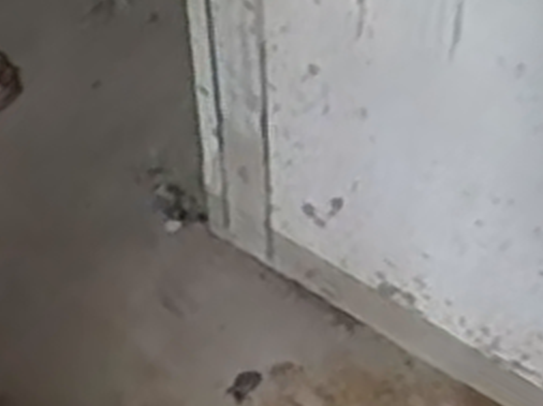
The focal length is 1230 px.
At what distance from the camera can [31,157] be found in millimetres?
1763

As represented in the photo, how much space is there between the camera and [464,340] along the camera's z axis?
155.2 cm

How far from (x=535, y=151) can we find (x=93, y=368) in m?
0.675

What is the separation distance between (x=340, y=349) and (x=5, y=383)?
0.445m

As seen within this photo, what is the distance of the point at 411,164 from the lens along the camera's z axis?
133.8 cm

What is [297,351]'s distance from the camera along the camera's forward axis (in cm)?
166.4

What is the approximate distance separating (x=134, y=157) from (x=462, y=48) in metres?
0.716

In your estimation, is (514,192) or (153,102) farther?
(153,102)

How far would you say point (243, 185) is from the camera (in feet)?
5.221

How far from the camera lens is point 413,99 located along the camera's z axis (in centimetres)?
126.3

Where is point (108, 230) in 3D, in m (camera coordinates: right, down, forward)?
(-0.228, 0.039, 1.705)

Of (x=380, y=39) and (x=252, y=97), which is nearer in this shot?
(x=380, y=39)

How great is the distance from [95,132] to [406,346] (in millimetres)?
530

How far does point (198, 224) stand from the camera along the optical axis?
174.9cm

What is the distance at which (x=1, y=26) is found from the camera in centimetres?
186.3

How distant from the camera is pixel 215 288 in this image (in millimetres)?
1698

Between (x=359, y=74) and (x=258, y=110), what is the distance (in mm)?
193

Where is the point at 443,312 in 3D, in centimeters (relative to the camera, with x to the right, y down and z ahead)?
(21.0, 13.4, 153.5)

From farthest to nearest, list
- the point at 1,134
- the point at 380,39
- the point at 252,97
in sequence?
the point at 1,134 → the point at 252,97 → the point at 380,39

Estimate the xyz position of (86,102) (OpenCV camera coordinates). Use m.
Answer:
(-0.266, -0.145, 1.749)

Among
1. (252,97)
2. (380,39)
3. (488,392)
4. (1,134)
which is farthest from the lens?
(1,134)

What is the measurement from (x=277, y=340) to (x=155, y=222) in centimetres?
24.4

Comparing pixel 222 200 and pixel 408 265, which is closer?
pixel 408 265
